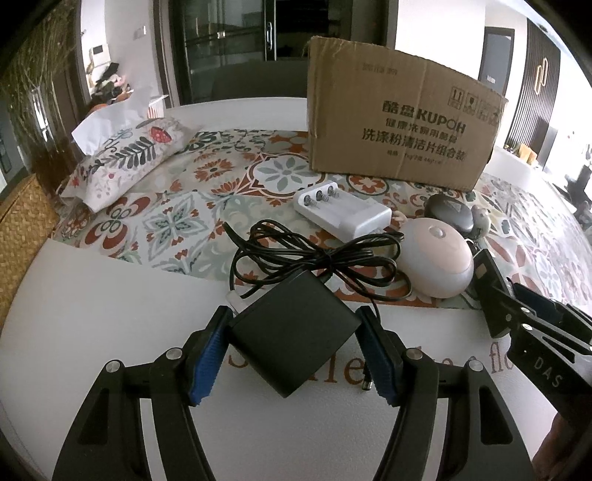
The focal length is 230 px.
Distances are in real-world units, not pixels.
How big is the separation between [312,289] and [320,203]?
112 mm

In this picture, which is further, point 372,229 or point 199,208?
point 199,208

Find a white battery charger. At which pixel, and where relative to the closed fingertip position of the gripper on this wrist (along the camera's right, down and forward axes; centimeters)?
(342, 209), offset (4.1, -6.9, 5.3)

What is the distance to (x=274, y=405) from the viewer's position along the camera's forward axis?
0.104 m

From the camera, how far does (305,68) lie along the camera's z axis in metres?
0.514

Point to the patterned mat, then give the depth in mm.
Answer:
(178, 226), 193 mm

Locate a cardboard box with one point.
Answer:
[400,118]

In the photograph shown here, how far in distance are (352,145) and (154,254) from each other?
8.41 inches

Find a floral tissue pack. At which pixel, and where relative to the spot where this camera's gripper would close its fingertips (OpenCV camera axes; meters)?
[122,159], offset (-0.216, -0.151, 0.079)

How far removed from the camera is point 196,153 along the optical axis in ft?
0.968

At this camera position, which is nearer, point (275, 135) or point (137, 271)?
point (137, 271)

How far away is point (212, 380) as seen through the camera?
77mm

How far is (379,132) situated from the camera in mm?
193

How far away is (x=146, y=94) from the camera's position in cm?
22.2

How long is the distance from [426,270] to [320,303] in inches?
3.29

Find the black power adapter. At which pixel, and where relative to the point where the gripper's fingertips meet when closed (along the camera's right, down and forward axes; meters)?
[294,335], offset (0.001, 0.001, -0.039)

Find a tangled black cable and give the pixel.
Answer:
[315,259]

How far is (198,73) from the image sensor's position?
1.183 metres

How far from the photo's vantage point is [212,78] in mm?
1221

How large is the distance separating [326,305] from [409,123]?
200mm

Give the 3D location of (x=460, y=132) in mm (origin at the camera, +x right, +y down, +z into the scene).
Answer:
(188, -134, 177)

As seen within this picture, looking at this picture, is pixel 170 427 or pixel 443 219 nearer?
pixel 170 427

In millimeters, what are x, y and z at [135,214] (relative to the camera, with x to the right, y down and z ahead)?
(-177, -42, 209)
